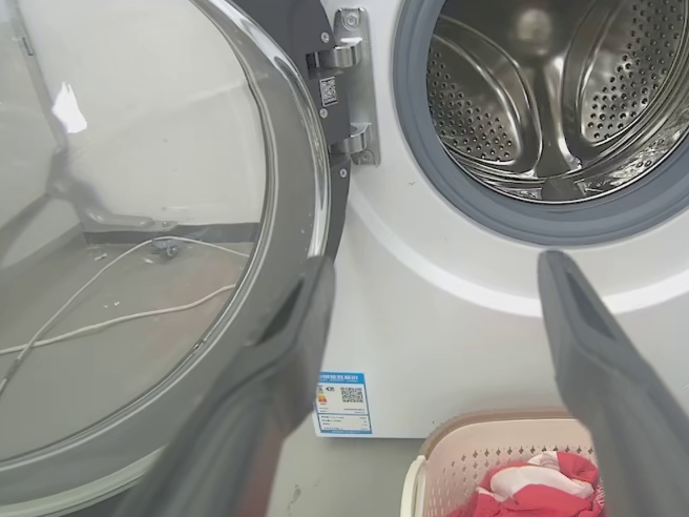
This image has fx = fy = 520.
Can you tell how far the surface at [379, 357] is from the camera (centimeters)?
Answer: Around 61.8 centimeters.
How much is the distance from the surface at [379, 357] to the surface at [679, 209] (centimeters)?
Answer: About 37.0 centimeters, straight-line.
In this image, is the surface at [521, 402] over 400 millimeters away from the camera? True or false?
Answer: true
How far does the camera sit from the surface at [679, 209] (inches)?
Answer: I'd estimate 18.0 inches.
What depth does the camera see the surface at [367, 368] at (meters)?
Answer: About 0.630 meters.
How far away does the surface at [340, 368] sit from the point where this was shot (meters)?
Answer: I'd say 0.636 meters.
